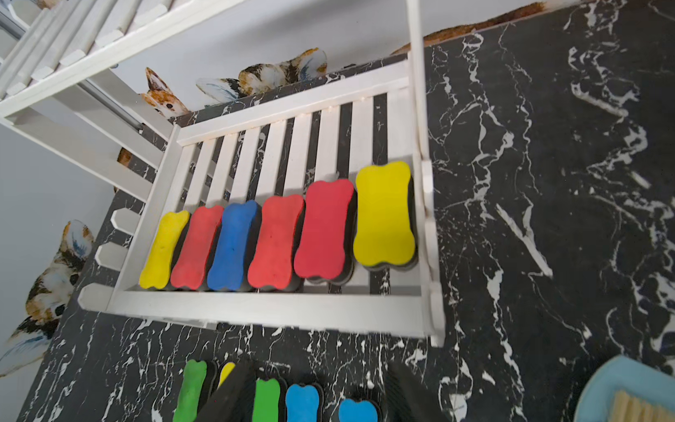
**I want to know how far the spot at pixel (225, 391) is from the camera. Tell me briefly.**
That's 7.4 centimeters.

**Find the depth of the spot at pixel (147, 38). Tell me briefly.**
Looks like 14.2 centimeters.

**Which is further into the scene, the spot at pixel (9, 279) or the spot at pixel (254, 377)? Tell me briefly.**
Farther: the spot at pixel (9, 279)

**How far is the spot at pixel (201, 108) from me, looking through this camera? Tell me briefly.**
I'd say 66.6 centimeters.

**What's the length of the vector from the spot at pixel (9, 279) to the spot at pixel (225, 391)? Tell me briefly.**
About 73.2 centimeters, straight-line.

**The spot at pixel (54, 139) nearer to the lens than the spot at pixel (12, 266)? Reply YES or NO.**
YES

